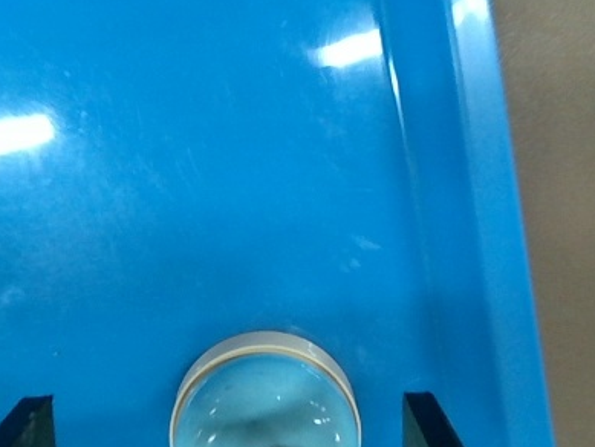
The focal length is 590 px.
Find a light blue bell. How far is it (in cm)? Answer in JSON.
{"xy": [266, 435], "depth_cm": 17.5}
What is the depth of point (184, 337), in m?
0.210
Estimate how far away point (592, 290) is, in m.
0.208
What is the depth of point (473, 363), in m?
0.190
